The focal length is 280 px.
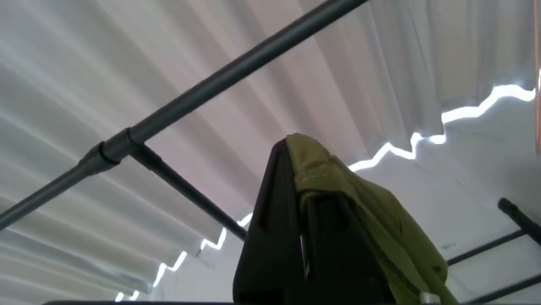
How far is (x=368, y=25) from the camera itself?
1003mm

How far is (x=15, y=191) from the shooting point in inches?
44.48

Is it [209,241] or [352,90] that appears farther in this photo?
[209,241]

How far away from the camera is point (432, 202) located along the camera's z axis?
1205 millimetres

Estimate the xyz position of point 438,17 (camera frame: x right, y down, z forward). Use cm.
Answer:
(63.7, -51.9, 102.5)

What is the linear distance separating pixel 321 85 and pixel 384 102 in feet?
1.026

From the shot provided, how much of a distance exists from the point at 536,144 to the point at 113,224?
6.463 ft

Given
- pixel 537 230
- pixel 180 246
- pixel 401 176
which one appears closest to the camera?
pixel 537 230

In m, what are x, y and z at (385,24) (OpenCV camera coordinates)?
(0.432, -0.482, 1.012)

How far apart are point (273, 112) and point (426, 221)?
2.672 ft

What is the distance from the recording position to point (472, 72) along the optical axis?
1.221 m

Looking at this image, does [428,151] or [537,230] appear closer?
[537,230]

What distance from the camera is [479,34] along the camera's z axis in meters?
1.102

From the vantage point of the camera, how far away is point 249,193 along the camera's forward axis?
1.464 meters

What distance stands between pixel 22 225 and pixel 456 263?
73.06 inches

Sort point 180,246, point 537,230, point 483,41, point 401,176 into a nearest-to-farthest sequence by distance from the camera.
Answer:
point 537,230 → point 483,41 → point 401,176 → point 180,246

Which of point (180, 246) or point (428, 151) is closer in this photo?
point (428, 151)

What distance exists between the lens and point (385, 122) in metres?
1.316

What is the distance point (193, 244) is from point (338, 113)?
1131mm

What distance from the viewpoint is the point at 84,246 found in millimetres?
1397

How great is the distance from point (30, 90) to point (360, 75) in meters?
1.234

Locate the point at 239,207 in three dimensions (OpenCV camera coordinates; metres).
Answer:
(-0.175, 0.302, 1.537)

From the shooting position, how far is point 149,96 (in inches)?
40.22
